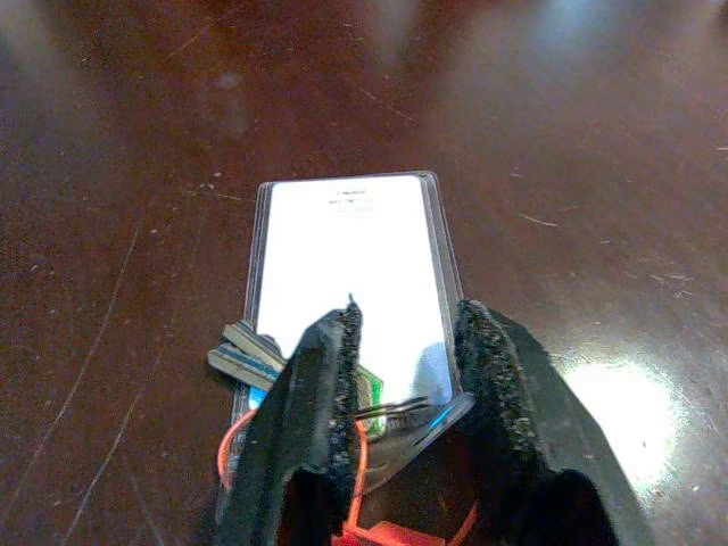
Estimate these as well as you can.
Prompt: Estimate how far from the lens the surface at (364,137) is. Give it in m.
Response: In this image, the depth of the surface at (364,137) is roughly 0.179 m.

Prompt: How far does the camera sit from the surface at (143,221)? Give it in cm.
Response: Relative to the camera, the surface at (143,221) sits at a depth of 15.5 cm.

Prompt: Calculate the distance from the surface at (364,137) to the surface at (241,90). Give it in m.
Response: The vector from the surface at (364,137) to the surface at (241,90) has a length of 0.067 m.

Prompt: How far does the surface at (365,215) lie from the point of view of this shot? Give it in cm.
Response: The surface at (365,215) sits 15.0 cm from the camera.

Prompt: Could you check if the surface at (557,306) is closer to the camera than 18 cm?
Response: Yes

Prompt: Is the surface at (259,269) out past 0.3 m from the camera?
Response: No

